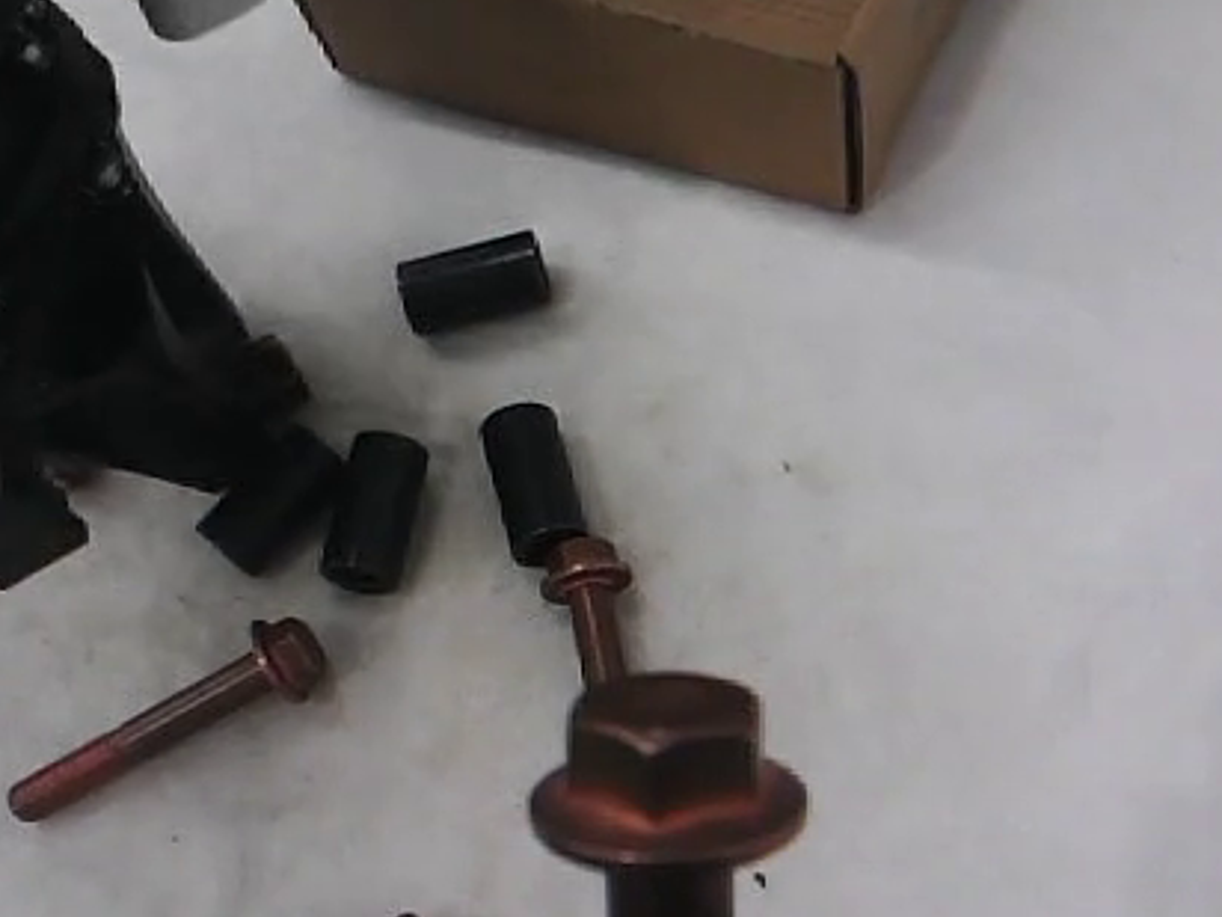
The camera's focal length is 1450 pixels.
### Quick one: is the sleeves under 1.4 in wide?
yes

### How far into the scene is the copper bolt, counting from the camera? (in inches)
approx. 3.7 in

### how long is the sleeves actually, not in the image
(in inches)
approx. 1.3 in

